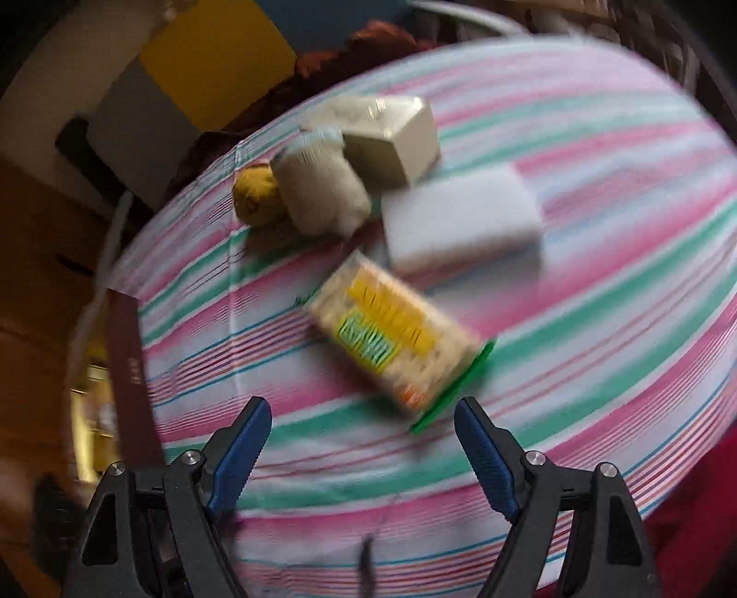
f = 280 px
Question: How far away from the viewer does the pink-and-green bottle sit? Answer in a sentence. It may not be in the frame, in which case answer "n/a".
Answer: n/a

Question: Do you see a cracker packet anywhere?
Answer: Yes

